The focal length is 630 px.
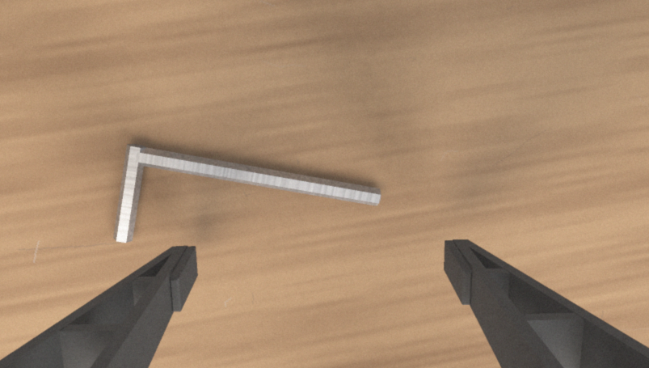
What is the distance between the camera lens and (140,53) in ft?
0.531

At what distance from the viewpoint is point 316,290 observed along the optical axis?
0.182 meters

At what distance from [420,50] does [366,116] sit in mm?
23

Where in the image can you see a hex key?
[221,171]

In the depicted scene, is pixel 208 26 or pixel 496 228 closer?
pixel 208 26

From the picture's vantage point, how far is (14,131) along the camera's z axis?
162mm

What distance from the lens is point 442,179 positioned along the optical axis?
0.180 metres

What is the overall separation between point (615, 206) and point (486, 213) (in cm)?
4.0

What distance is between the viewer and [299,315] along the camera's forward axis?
0.183m

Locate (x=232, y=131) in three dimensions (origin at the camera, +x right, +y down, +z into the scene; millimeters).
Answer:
(-25, -14, 169)

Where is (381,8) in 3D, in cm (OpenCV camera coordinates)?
(1.5, -4.7, 16.7)

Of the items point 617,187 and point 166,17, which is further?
point 617,187

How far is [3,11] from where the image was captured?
15.6cm

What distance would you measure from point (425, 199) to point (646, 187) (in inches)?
2.68

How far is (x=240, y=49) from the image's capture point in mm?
165

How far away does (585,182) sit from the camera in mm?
186

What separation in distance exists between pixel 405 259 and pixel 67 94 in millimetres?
103
